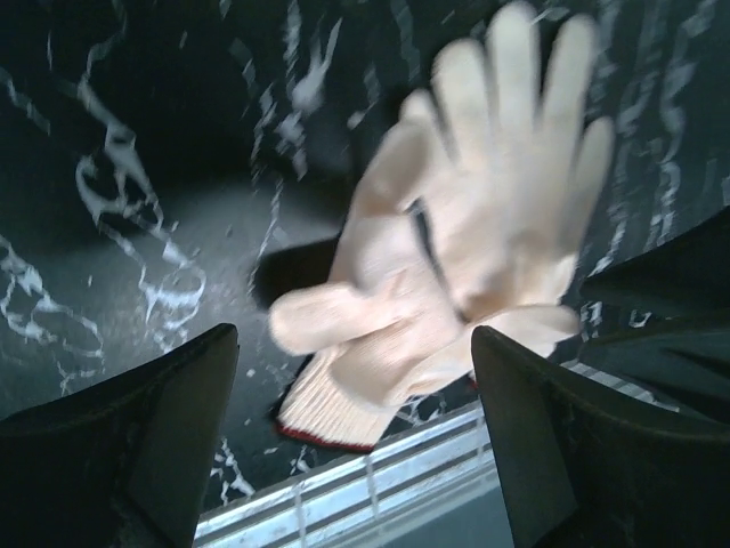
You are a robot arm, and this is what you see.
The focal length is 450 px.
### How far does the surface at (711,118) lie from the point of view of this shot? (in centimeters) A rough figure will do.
Looks like 31 cm.

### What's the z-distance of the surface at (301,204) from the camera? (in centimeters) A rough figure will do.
I'd estimate 21 cm.

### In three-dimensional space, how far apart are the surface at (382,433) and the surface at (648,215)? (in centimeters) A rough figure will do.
Somewhere around 25 cm.

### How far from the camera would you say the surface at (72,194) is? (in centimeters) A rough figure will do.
Estimated at 17 cm.

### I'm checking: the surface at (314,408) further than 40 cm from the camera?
No.

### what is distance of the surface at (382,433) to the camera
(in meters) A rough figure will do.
Estimated at 0.29 m.

